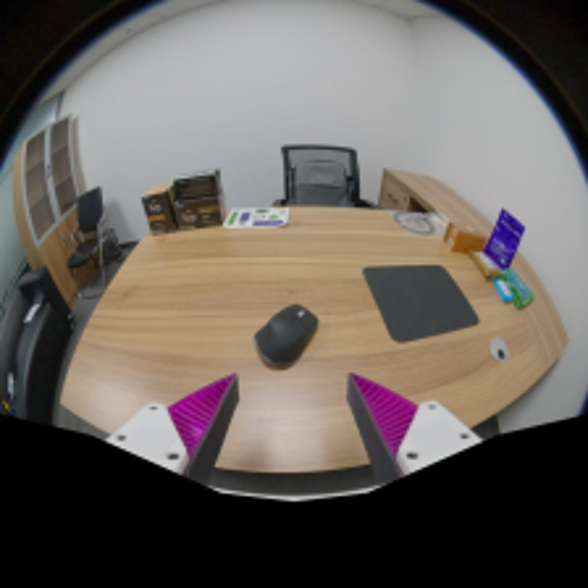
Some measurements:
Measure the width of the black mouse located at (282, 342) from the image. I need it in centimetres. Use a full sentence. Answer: The black mouse located at (282, 342) measures 6.8 cm across.
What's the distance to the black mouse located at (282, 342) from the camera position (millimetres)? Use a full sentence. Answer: The estimated depth of the black mouse located at (282, 342) from the camera is 331 mm.
